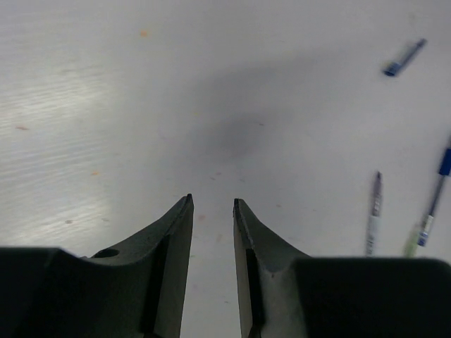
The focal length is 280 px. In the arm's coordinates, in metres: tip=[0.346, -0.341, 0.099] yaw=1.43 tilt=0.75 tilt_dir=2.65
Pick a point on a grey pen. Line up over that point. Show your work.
Grey pen: at (375, 217)
Where the gripper would land: (187, 173)
Gap right in the picture ≈ 0.198 m
Gap up in the picture ≈ -0.057 m
Picture right, in the arm's axes = (cos(yaw), sin(yaw)) = (cos(1.43), sin(1.43)) = (0.140, 0.990)
Picture up, in the arm's axes = (-sin(yaw), cos(yaw)) = (-0.990, 0.140)
Move = gap right × picture right + gap up × picture up = 0.198 × (0.140, 0.990) + (-0.057) × (-0.990, 0.140) = (0.084, 0.188) m
Goal = tip + move = (0.346, -0.341) + (0.084, 0.188) = (0.430, -0.153) m
Length of the move = √(0.084² + 0.188²) = 0.206 m
Lined up before moving (within 0.02 m)? 0.206 ≥ 0.02, so no
